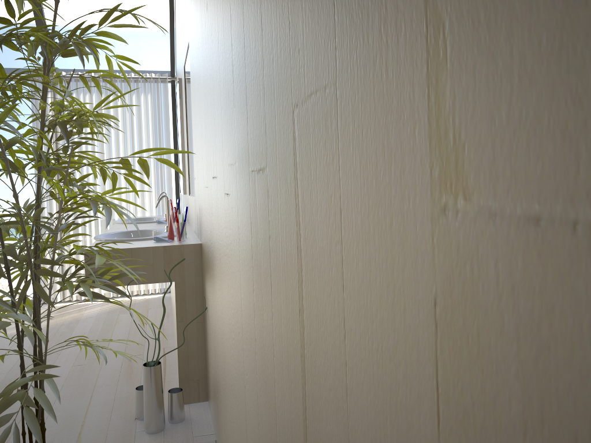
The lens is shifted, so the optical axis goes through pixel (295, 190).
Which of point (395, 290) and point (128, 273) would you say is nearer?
point (395, 290)

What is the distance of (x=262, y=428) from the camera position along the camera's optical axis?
1027mm

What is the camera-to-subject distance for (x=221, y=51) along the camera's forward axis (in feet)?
4.67

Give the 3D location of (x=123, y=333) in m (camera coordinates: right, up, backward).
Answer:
(-1.24, -1.03, -3.69)

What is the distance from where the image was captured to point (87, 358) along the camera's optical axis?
3.17 meters

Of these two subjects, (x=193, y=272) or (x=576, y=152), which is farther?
(x=193, y=272)

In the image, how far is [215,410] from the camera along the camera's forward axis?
2.09 metres

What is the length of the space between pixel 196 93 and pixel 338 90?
199 cm

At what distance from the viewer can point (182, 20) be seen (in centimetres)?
333

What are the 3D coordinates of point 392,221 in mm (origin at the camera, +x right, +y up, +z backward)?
(77, -25, -405)

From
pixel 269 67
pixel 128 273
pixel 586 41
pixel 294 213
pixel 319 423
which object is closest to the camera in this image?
pixel 586 41

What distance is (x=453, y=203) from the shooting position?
32 centimetres

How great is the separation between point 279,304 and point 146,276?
68.3 inches

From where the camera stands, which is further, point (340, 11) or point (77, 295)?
point (77, 295)

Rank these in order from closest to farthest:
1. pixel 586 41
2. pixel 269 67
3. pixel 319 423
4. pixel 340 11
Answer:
pixel 586 41 → pixel 340 11 → pixel 319 423 → pixel 269 67

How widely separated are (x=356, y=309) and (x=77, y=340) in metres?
1.16

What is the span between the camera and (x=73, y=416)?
238 centimetres

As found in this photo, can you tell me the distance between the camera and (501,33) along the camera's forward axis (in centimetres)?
27

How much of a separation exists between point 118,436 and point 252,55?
1.90m

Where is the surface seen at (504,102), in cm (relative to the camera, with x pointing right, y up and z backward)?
(11, 5, -27)

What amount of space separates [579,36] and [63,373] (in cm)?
327

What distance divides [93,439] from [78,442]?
0.19 feet

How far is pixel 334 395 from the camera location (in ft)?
1.86
